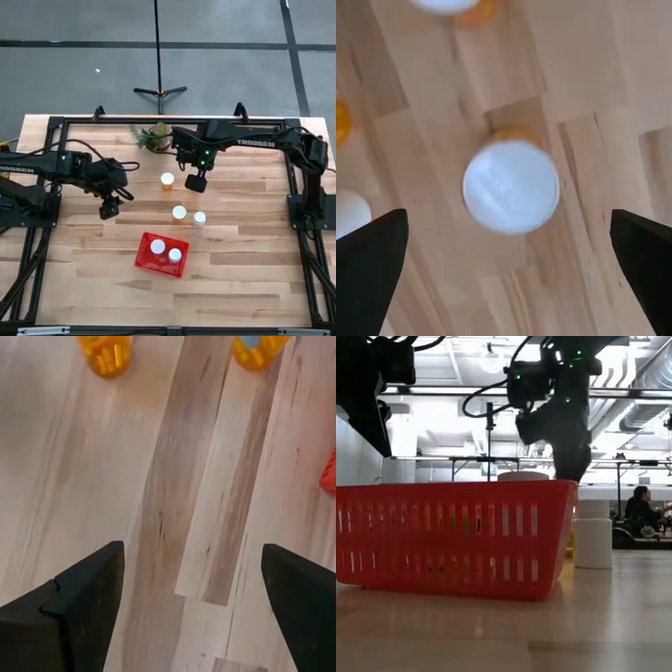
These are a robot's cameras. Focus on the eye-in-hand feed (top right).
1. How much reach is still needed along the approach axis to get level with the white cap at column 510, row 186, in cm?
3.2 centimeters.
